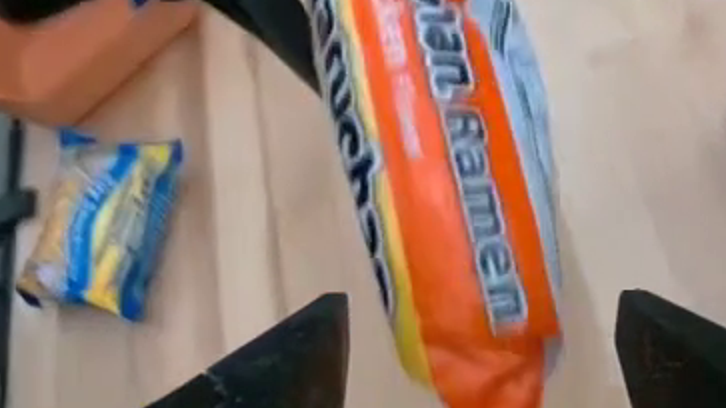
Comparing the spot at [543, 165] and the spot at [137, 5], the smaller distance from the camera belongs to the spot at [543, 165].
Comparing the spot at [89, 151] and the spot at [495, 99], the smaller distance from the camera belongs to the spot at [495, 99].
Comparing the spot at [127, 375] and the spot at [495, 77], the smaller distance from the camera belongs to the spot at [495, 77].
